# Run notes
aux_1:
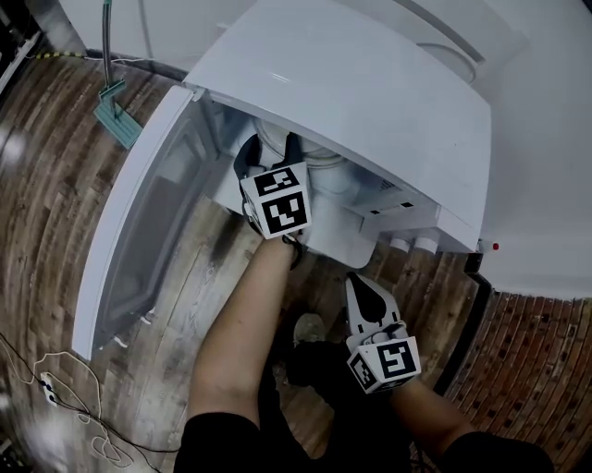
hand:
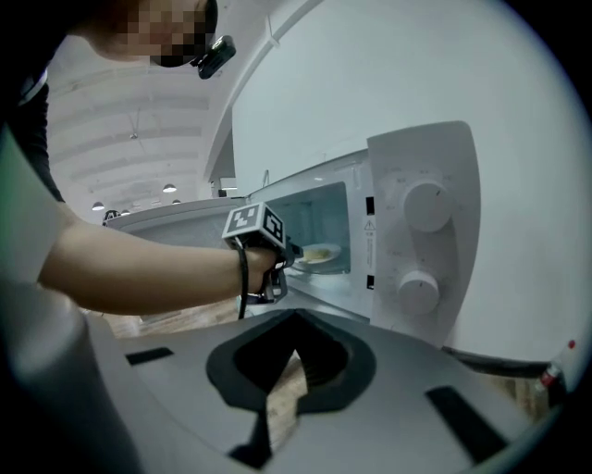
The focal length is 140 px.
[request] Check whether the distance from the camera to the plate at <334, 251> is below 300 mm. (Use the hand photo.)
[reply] Nope.
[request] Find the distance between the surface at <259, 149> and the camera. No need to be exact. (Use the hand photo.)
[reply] Roughly 939 mm.
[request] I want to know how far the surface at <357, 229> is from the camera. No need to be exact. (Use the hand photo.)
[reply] Roughly 191 mm from the viewpoint.
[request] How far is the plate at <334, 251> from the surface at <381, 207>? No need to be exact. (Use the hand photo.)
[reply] The distance is about 288 mm.
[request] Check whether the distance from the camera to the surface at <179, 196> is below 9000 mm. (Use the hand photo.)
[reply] Yep.
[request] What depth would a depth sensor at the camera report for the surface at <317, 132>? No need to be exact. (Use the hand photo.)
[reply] The depth is 545 mm.
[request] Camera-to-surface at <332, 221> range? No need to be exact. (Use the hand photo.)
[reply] Depth: 484 mm.
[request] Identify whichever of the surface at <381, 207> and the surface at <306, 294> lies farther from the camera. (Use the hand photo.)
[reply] The surface at <306, 294>, by depth.
